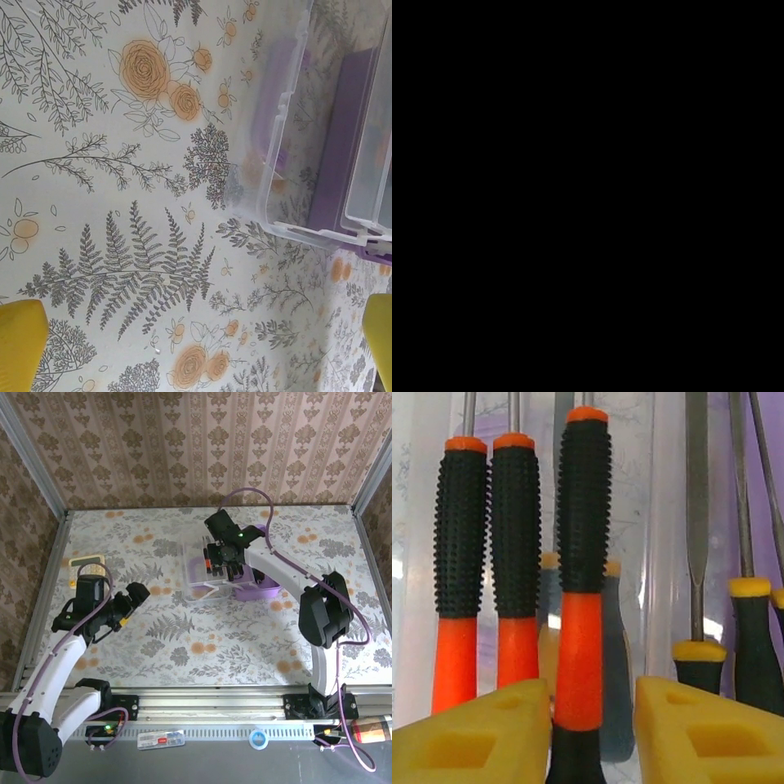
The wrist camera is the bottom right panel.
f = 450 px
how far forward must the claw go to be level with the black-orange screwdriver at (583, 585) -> In the gripper's forward direction, the gap from the tips to the black-orange screwdriver at (583, 585) measures 1.9 centimetres.
